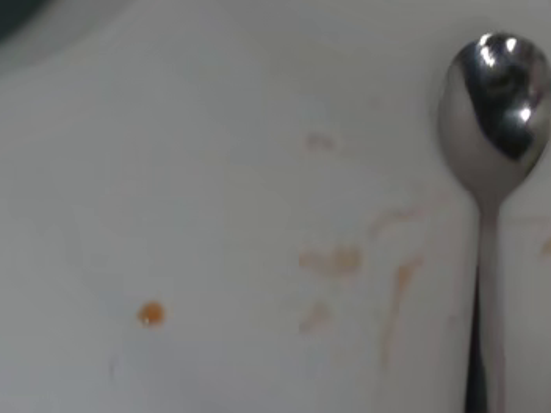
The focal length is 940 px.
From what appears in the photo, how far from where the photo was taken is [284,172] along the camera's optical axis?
234mm

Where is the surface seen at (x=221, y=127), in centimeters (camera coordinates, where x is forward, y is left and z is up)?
(23.9, 1.4, 2.0)

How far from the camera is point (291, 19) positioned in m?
0.247

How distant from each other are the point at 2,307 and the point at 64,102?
56 mm

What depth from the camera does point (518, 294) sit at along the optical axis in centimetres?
22.0

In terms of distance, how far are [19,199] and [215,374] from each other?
0.068 m

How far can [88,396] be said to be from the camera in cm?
22.1

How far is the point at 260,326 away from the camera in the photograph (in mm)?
223

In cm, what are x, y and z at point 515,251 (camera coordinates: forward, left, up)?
(22.3, -5.5, -1.0)

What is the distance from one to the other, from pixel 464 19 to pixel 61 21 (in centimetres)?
10.4

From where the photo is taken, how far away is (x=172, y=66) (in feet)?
0.806

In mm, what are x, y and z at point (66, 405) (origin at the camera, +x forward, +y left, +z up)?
(221, 49, -47)

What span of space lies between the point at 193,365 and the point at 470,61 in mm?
96

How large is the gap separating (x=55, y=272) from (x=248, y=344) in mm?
52

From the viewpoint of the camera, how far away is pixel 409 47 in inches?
9.50

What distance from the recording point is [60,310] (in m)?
0.228

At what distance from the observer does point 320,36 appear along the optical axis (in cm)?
24.4

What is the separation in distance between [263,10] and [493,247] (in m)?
0.084
